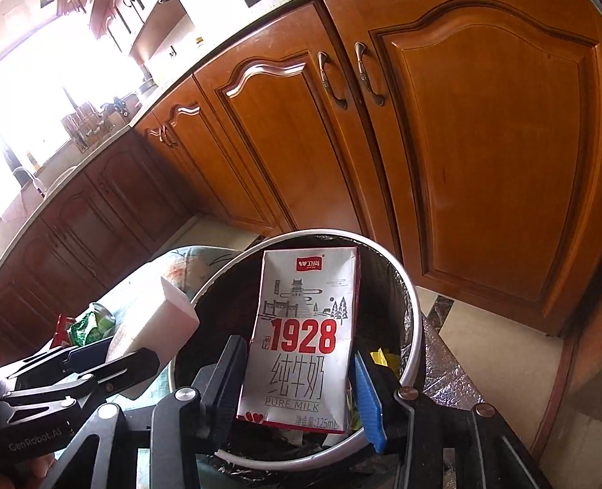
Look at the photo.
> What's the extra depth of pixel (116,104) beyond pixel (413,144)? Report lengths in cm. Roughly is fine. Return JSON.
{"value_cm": 93}
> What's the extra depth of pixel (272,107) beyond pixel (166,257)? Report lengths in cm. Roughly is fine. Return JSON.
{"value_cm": 16}
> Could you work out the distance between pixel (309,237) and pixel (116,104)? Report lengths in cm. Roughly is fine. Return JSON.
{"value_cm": 192}
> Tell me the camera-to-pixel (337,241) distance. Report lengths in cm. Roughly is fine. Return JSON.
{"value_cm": 24}
